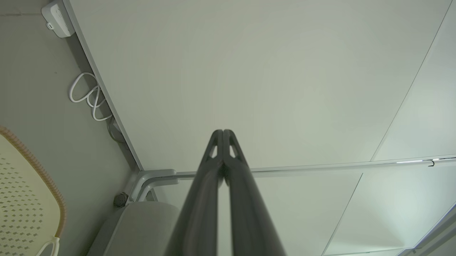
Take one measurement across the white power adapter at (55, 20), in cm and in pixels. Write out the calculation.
Physical size ≈ 6.8 cm
Edge pixels: (46, 24), (68, 15)
Apparent size = sqrt((68 - 46)^2 + (24 - 15)^2) = 24 px
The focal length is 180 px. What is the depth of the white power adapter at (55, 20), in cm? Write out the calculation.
Distance = focal length * physical size / apparent size = 180 * 6.8 / 24 = 51.0 cm
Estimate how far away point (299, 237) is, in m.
1.315
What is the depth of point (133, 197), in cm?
79.4
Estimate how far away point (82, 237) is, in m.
0.578
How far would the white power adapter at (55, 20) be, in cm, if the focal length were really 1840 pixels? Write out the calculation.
Distance = focal length * physical size / apparent size = 1840 * 6.8 / 24 = 521.3 cm
